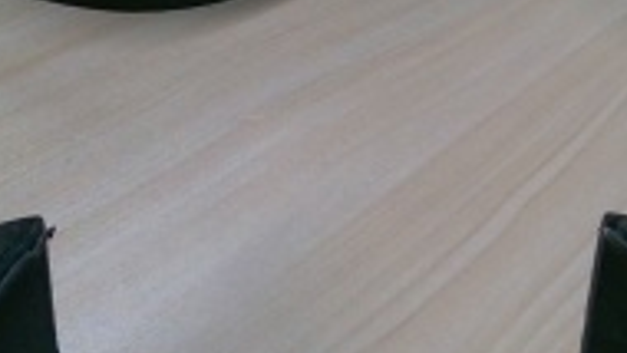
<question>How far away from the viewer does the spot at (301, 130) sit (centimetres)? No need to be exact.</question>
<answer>Approximately 19 centimetres</answer>
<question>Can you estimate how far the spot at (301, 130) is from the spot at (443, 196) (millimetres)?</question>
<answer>Approximately 42 millimetres</answer>
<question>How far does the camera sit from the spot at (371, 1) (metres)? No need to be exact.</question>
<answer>Approximately 0.23 metres</answer>
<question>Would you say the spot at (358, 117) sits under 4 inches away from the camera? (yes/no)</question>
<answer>No</answer>
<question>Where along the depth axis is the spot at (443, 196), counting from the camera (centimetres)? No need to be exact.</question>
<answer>Approximately 20 centimetres</answer>
